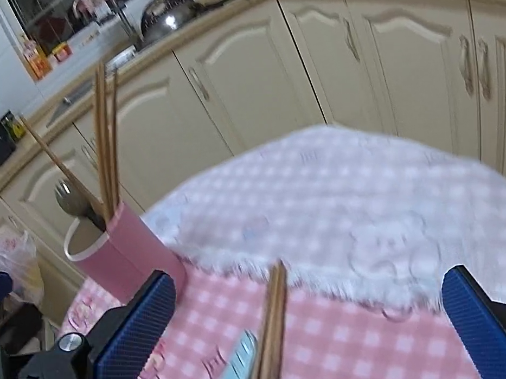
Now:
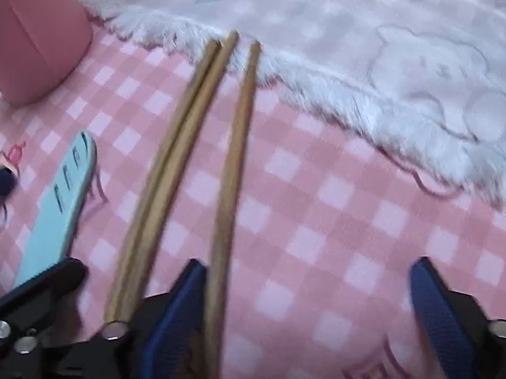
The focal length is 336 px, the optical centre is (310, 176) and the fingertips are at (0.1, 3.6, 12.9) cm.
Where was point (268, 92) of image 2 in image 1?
[298, 290]
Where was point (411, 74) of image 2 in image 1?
[372, 254]
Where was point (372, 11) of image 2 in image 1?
[346, 216]
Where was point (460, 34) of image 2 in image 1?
[403, 207]
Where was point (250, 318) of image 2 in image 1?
out of view
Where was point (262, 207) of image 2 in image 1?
[306, 349]
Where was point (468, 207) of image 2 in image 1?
[417, 319]
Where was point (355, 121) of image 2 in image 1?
[344, 294]
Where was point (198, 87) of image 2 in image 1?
[270, 297]
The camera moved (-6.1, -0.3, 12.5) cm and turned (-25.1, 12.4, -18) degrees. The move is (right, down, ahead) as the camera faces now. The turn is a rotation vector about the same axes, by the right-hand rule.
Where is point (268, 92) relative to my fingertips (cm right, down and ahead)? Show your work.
In image 1: (298, 290)
Lens distortion: small
With the camera's turn undone = (298, 290) rotated by (25.1, -12.4, 18) degrees = (214, 121)
Shift in x = 214 − 268 = -54 px
Pixels from centre = 214 − 310 = -96 px
Depth = (focal length × move right − pixels from centre × move ahead) / shift = (336 × (-6.1) − (-96) × 12.5) / (-54) = (-2049.6 − (-1200)) / (-54) = -849.6 / (-54) = 15.7 cm
Right of the camera = (x − centre x) × depth / focal length = (268 − 310) × 15.7 / 336 = -2.0 cm
Down from the camera = (y − centre y) × depth / focal length = (92 − 176) × 15.7 / 336 = -3.9 cm
Offset = (right, down, depth) − fingertips = (-2.0, -3.9, 15.7) − (0.1, 3.6, 12.9) = (-2.1, -7.5, 2.8) cm
Between the fingers? no
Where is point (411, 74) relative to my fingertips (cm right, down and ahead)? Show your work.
In image 1: (372, 254)
Lens distortion: small
With the camera's turn undone = (372, 254) rotated by (25.1, -12.4, 18) degrees = (295, 110)
Shift in x = 295 − 411 = -116 px
Pixels from centre = 295 − 310 = -15 px
Depth = (focal length × move right − pixels from centre × move ahead) / shift = (336 × (-6.1) − (-15) × 12.5) / (-116) = (-2049.6 − (-187.5)) / (-116) = -1862.1 / (-116) = 16.1 cm
Right of the camera ≈ 5.2 cm
Down from the camera ≈ -5.2 cm
Offset = (right, down, depth) − fingertips = (5.2, -5.2, 16.1) − (0.1, 3.6, 12.9) = (5.1, -8.8, 3.2) cm
Between the fingers? no
